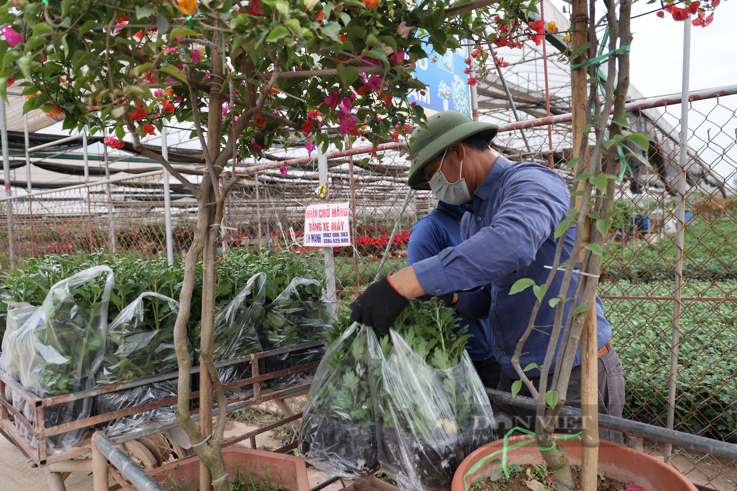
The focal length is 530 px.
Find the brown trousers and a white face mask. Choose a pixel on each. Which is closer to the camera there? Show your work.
Brown trousers: pixel (572, 399), depth ≈ 159.0 cm
White face mask: pixel (449, 188), depth ≈ 175.7 cm
Comparison: 159.0 < 175.7
Closer to the camera: brown trousers
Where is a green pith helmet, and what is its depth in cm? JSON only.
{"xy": [441, 140], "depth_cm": 169.1}
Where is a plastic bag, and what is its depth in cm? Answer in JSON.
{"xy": [65, 347], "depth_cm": 147.1}
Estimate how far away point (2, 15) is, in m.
0.916
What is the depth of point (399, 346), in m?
1.308
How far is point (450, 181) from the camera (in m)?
1.770
